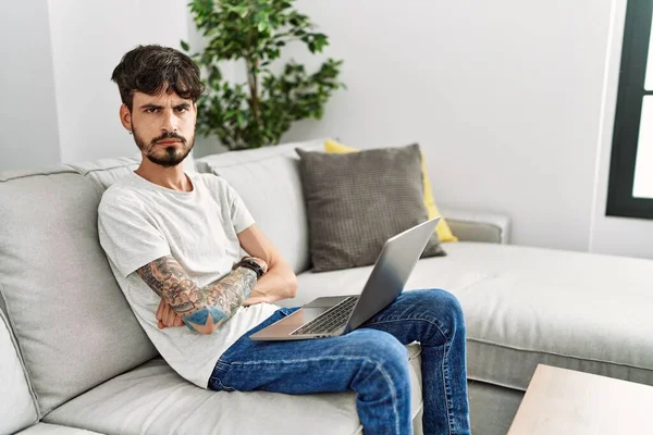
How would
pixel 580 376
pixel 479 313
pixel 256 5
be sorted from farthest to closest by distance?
pixel 256 5 > pixel 479 313 > pixel 580 376

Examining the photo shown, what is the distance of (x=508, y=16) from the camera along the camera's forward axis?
269cm

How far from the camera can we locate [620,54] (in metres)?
2.64

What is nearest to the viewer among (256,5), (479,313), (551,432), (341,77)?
(551,432)

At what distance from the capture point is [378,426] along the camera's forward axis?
49.3 inches

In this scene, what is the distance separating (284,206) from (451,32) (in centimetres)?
123

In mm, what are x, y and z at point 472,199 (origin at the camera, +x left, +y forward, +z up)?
(-683, 2912, 84)

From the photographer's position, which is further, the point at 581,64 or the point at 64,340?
the point at 581,64

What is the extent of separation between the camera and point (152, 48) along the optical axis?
4.94 ft

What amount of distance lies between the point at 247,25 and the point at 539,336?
1665mm

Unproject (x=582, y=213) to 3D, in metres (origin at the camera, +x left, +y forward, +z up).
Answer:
(-1.11, 2.70, 0.02)

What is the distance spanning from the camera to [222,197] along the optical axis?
1.69 m

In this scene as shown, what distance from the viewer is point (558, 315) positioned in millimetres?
1764

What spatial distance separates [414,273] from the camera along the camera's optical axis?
218cm

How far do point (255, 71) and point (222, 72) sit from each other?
0.51m

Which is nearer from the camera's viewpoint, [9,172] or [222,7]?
[9,172]

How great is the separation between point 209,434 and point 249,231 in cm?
64

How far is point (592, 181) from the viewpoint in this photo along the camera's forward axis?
2.66m

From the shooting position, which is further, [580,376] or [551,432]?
[580,376]

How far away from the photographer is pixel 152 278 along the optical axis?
1.35m

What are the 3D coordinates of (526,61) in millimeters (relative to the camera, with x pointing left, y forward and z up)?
(-864, 2699, 676)

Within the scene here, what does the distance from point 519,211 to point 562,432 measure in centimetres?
169

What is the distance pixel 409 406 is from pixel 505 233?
155cm
